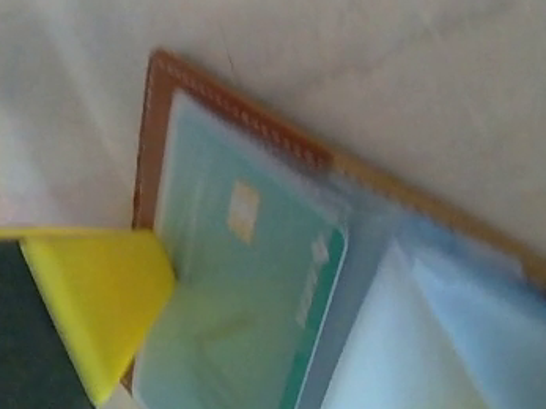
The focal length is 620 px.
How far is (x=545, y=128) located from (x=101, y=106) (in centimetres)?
12.1

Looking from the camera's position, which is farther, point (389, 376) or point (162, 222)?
point (162, 222)

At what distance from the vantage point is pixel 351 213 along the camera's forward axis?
4.42 inches

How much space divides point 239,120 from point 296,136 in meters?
0.014

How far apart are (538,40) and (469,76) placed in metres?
0.012

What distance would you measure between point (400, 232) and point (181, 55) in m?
0.070

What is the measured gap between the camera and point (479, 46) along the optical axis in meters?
0.098

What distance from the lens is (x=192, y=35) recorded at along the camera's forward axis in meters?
0.143

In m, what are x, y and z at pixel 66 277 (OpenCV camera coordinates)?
(-0.039, 0.014, 0.117)

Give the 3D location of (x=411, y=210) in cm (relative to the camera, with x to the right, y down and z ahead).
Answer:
(2.5, 0.1, 11.1)

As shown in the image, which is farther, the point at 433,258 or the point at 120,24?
the point at 120,24

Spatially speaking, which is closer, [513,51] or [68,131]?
[513,51]

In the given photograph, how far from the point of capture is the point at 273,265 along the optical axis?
12.3 centimetres

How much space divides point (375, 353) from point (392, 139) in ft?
0.127

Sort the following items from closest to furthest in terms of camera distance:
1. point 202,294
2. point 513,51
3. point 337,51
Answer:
point 513,51
point 337,51
point 202,294

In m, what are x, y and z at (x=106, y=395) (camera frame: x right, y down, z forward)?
(-0.033, 0.037, 0.120)

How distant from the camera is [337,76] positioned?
0.117 meters

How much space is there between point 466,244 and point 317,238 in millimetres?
27

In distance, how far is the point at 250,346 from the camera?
0.433 feet

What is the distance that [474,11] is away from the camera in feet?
0.319

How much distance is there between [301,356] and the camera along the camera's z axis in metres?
0.123

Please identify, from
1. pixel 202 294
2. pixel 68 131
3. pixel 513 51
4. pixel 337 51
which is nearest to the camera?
pixel 513 51

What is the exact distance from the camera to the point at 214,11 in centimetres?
13.6
